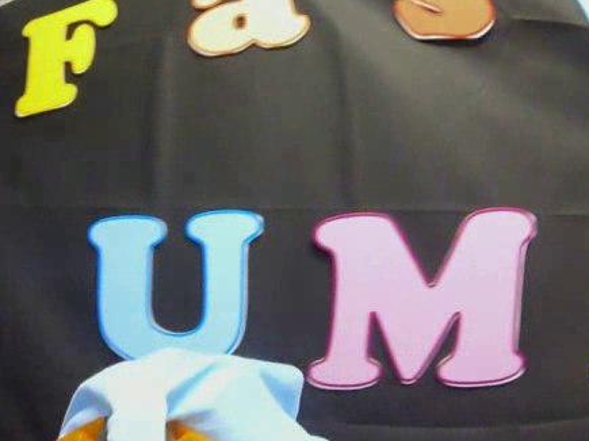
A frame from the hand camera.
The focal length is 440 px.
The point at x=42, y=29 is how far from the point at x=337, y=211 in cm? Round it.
93 centimeters
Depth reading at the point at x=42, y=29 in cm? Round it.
93 centimeters
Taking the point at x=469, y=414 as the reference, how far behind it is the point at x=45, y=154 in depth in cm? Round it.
23 centimeters
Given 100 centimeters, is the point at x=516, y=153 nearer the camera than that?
yes
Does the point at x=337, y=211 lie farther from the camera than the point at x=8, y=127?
no
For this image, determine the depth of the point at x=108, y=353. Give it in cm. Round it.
74 centimeters
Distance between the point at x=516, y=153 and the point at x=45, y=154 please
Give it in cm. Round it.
94 centimeters
